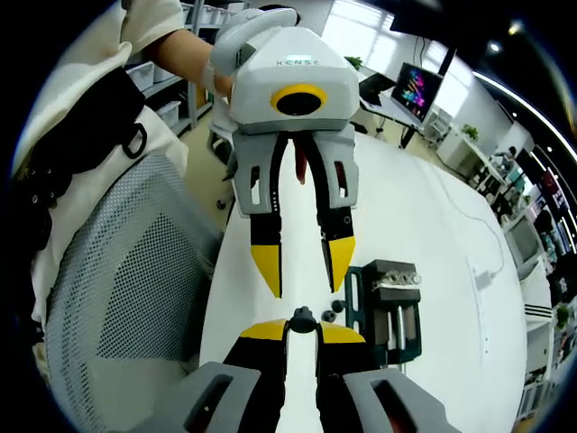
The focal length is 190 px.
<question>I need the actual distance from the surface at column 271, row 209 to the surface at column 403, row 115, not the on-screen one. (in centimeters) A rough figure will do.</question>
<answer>Approximately 79cm.</answer>
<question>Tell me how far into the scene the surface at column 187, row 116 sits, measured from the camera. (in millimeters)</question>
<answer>1537mm.</answer>
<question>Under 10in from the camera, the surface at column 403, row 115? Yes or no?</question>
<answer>No</answer>
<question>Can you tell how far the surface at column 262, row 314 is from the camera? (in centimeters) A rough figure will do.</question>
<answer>Maybe 22cm.</answer>
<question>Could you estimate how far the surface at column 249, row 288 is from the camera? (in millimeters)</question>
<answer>It's about 233mm away.</answer>
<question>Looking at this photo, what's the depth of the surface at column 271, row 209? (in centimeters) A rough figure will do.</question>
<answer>Estimated at 13cm.</answer>
